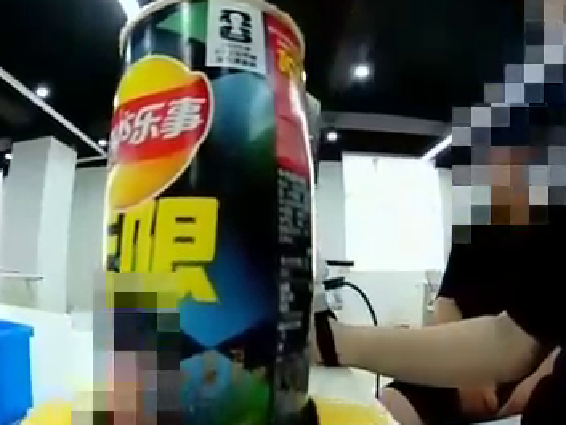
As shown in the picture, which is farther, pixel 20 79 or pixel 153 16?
pixel 20 79

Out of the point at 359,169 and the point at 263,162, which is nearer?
the point at 263,162

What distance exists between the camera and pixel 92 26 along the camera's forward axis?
2.274m

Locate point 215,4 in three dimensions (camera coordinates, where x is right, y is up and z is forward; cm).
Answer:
(-1.7, 6.5, 8.9)

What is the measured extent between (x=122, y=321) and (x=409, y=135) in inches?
193.98

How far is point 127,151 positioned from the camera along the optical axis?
0.079 metres

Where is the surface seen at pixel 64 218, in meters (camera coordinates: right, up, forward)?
(-3.006, -0.046, 3.994)

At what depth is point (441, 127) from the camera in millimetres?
4045

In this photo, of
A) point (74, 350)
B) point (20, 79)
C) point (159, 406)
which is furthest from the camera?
point (20, 79)

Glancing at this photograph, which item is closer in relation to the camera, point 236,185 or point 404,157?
point 236,185

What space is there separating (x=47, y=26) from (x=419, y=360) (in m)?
3.312

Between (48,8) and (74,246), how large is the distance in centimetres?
358.1

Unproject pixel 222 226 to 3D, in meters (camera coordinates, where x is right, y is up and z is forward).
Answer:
(-0.014, -0.003, 0.074)

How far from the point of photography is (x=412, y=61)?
2999 mm

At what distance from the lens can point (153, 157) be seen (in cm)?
7.6

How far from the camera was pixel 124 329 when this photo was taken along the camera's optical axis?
67 mm

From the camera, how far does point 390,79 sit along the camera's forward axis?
10.905 feet

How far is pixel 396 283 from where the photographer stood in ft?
14.476

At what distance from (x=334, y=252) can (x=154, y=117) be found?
4521 millimetres

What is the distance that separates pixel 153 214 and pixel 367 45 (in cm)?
328.5

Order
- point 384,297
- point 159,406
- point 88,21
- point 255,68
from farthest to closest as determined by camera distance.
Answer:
point 384,297
point 88,21
point 255,68
point 159,406

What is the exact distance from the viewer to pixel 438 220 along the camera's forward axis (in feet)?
15.270

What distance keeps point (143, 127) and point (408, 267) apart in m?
4.834
